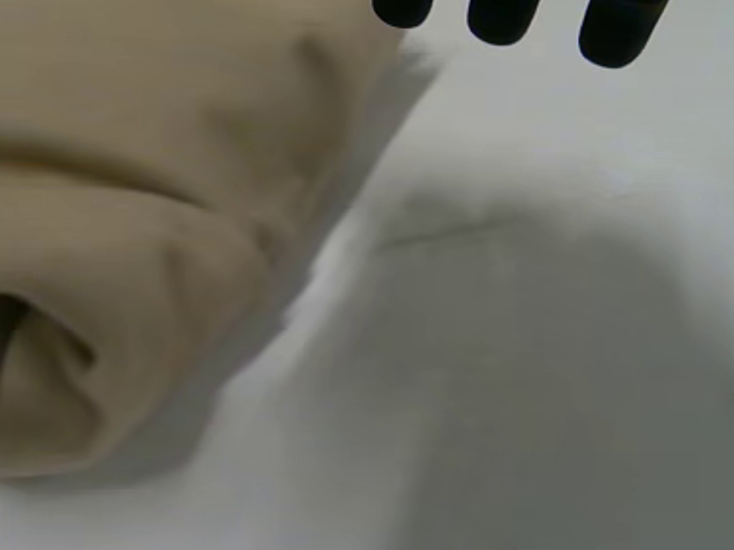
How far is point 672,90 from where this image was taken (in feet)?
0.940

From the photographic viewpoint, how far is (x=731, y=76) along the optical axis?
29.7 cm

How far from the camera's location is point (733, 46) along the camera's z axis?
0.323 metres

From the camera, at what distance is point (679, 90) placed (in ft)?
0.940

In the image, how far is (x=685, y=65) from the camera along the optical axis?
307mm
